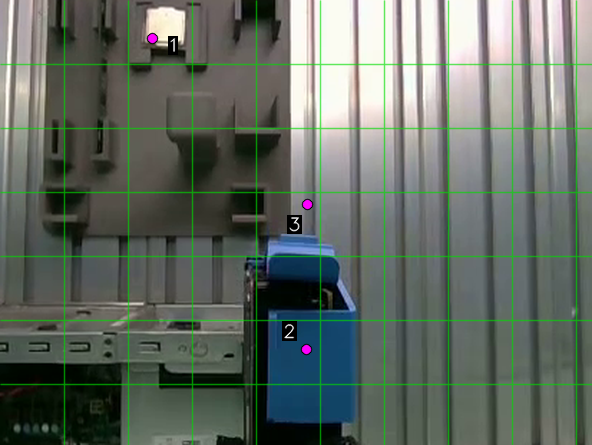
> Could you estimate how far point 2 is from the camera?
I'd estimate 12.7 centimeters.
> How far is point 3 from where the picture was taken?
Around 49.0 centimeters.
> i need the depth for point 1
Approximately 46.3 centimeters.
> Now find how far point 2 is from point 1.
40.1 centimeters or so.
